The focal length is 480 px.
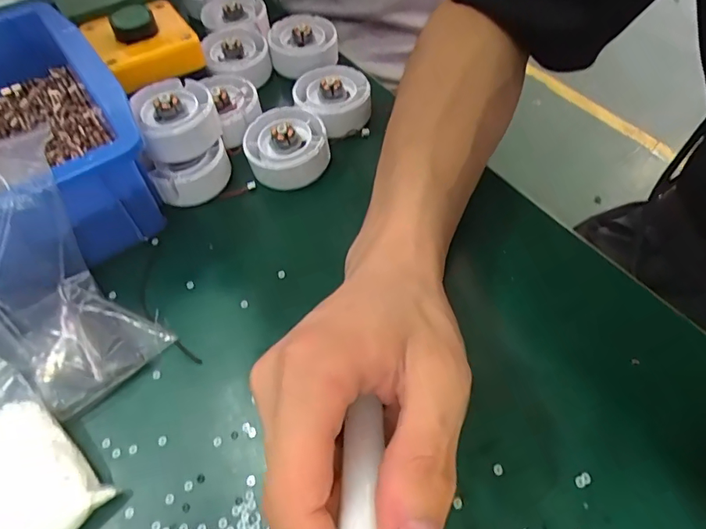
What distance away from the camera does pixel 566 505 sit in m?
0.206

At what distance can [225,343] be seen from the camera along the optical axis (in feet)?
0.841

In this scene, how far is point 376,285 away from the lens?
8.00 inches

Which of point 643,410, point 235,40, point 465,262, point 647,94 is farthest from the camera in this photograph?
point 647,94

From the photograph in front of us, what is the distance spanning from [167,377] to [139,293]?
0.060 m

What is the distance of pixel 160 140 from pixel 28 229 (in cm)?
8.7

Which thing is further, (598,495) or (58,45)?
(58,45)

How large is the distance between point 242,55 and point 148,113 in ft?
0.346

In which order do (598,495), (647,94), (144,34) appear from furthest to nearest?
(647,94)
(144,34)
(598,495)

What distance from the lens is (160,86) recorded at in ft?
1.007

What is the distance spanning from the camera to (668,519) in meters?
0.201

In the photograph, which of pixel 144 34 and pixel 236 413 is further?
pixel 144 34

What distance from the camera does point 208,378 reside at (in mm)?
246

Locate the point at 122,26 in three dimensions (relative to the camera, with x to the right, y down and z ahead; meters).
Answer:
(-0.155, -0.160, 0.322)

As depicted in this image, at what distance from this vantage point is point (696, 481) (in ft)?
0.687

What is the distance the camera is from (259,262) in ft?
0.929

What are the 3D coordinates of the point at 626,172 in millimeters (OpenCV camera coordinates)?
(719, -243, 1259)

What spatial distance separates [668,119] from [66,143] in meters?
1.397

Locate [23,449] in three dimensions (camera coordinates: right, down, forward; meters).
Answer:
(-0.149, 0.083, 0.217)

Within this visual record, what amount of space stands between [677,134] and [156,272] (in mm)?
1405

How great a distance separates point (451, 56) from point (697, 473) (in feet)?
0.848

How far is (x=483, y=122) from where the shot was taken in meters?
0.281

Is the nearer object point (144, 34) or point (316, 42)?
point (144, 34)
